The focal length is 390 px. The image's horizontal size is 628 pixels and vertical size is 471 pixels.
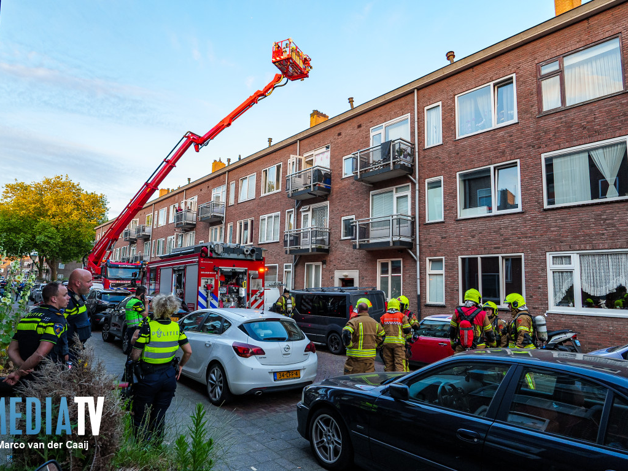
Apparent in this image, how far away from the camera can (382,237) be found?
51.5 ft

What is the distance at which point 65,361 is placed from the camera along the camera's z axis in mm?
3889

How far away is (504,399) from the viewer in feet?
9.72

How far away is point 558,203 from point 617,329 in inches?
150

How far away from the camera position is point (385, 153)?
1589cm

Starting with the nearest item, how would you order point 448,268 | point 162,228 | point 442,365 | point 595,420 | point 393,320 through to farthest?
point 595,420
point 442,365
point 393,320
point 448,268
point 162,228

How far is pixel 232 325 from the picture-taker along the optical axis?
21.5 feet

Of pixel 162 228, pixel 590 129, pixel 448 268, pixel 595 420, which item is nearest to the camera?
pixel 595 420

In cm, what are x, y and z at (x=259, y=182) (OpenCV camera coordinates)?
(-350, -339, 2511)

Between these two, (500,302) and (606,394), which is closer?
(606,394)

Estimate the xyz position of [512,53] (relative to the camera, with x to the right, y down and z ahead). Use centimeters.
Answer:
(683, -626, 1344)

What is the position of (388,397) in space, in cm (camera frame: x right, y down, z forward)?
(71, 154, 372)

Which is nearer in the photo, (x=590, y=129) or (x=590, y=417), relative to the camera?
(x=590, y=417)

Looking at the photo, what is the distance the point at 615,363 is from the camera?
292 centimetres

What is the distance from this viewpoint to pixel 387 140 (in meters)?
17.0

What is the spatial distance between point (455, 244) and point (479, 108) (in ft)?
16.5

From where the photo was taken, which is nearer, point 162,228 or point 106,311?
point 106,311

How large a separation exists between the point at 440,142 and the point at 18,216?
41.3 m

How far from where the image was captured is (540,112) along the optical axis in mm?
12450

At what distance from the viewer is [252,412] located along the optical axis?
5.94m

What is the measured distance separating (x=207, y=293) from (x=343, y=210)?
8.45 metres

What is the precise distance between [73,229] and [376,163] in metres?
37.3

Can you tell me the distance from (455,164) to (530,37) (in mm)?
4624
